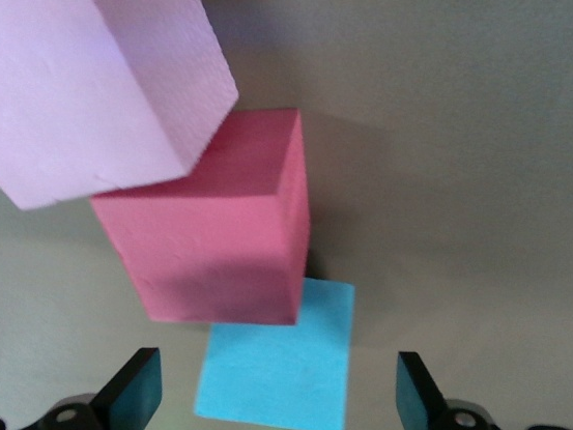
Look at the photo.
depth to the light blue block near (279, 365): 165 mm.
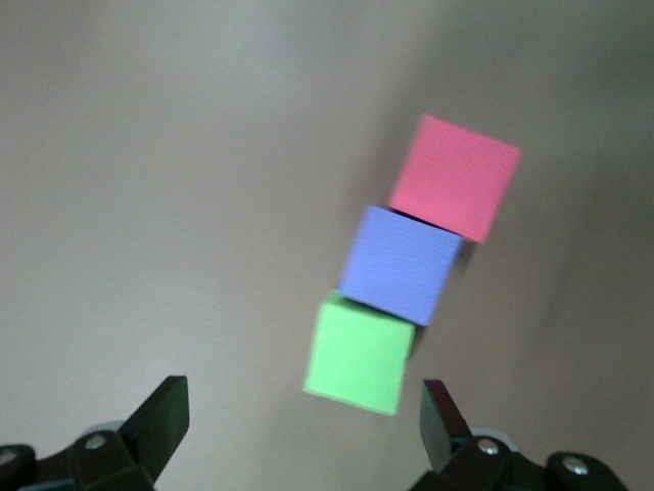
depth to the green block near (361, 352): 254 mm.
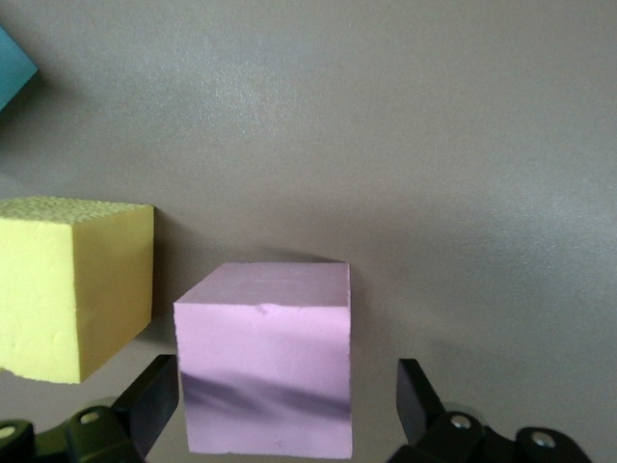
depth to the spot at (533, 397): 192 mm.
